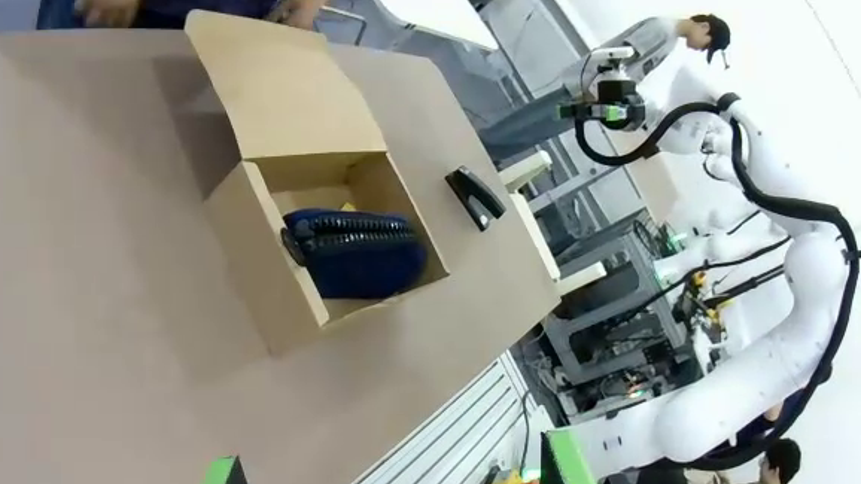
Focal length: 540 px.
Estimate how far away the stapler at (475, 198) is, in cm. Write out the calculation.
Real size ~ 10.9 cm
Endpoints: (452, 173), (492, 217)
Apparent size = sqrt((492 - 452)**2 + (217 - 173)**2) = 59 px
Distance = focal length * real size / apparent size = 540 * 10.9 / 59 = 99.8 cm
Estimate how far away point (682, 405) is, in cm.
75.6
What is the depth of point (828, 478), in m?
2.199
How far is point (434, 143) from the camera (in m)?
0.948
